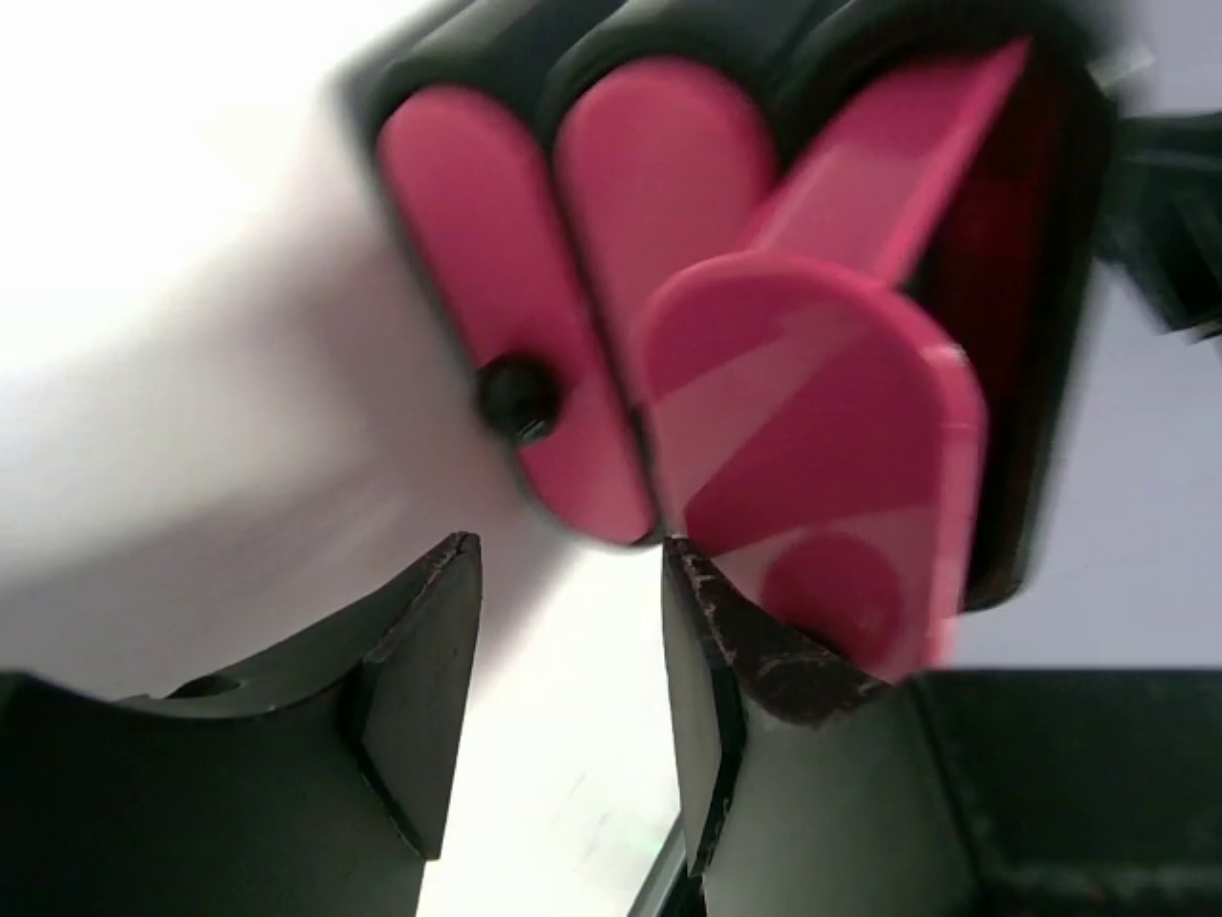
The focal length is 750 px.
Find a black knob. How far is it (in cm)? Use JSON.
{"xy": [520, 396], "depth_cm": 23.4}
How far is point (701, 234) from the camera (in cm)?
18.1
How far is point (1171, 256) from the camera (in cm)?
29.6
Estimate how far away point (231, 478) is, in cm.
19.0
